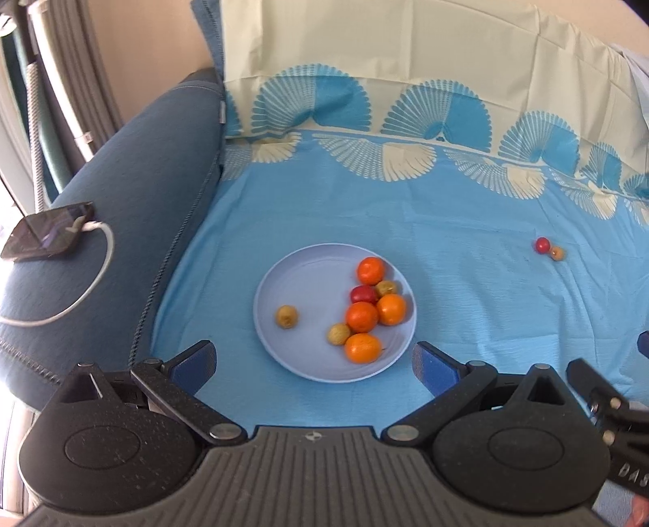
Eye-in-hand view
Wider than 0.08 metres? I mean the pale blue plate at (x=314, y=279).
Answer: Yes.
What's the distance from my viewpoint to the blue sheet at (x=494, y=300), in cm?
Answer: 38.3 centimetres.
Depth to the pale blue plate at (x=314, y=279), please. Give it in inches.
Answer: 15.9 inches.
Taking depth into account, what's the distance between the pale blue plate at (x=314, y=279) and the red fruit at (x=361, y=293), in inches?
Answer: 2.8 inches.
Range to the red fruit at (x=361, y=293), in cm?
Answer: 37.0 centimetres.
